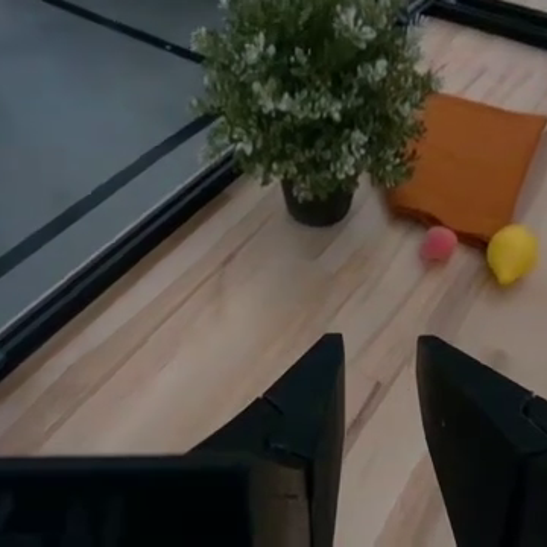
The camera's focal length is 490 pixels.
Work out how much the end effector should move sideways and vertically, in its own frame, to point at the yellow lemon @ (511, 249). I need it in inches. right: 5.4 and down: 2.6
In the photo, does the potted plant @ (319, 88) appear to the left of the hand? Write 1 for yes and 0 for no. 1
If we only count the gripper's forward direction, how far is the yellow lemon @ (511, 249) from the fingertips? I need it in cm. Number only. 31.0
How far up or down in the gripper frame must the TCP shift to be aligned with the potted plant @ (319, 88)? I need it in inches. up: 2.5
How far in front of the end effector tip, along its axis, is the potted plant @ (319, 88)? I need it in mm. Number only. 263
